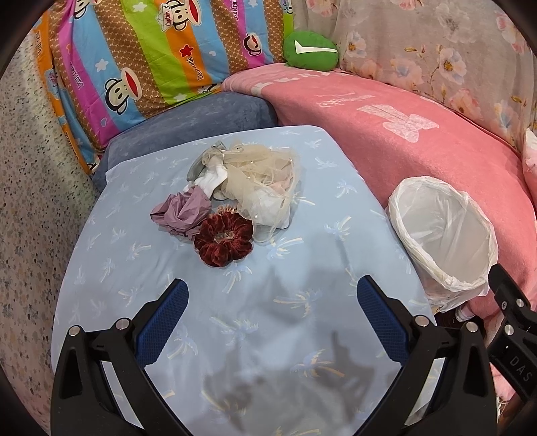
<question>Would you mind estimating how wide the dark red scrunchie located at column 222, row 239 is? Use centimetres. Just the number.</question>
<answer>8.7</answer>
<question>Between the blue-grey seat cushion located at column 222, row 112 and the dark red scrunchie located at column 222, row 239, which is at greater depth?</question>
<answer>blue-grey seat cushion</answer>
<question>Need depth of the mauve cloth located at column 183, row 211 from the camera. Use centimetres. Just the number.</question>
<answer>28.0</answer>
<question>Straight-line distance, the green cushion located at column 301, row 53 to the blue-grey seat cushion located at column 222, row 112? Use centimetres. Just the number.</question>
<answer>72.2</answer>
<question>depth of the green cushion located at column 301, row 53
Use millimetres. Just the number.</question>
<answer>945</answer>
